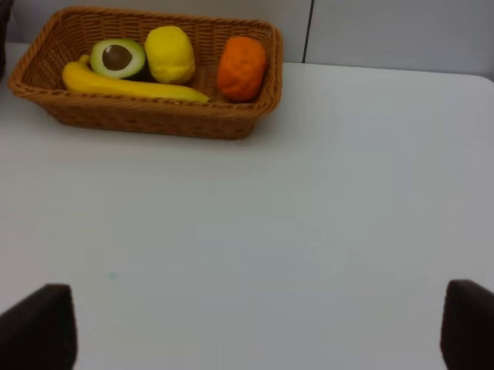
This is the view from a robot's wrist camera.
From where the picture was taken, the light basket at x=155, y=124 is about 53 cm away.
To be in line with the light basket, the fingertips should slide 11 cm left.
